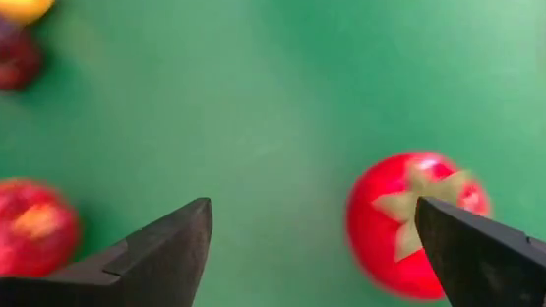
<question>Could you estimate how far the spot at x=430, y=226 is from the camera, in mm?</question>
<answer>94 millimetres</answer>
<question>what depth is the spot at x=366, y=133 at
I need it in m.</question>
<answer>0.221 metres</answer>
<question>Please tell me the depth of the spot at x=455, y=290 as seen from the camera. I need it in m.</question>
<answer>0.082 metres</answer>
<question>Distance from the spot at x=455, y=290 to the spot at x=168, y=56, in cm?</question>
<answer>27.5 centimetres</answer>
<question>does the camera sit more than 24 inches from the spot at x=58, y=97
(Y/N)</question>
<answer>N</answer>
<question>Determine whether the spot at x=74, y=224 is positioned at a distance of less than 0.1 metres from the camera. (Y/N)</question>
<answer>N</answer>
